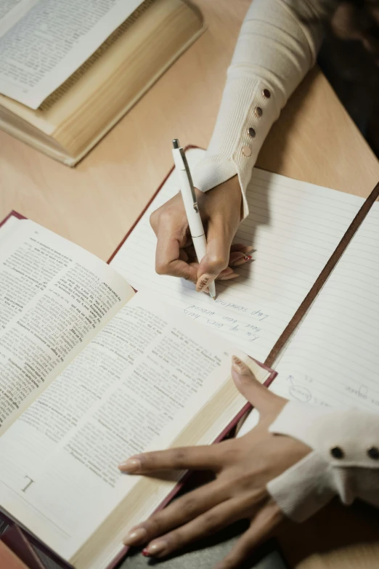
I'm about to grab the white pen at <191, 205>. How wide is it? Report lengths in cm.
1.0 cm

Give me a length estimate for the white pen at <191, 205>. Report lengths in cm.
13.2 cm

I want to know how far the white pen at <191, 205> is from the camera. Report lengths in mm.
572 mm

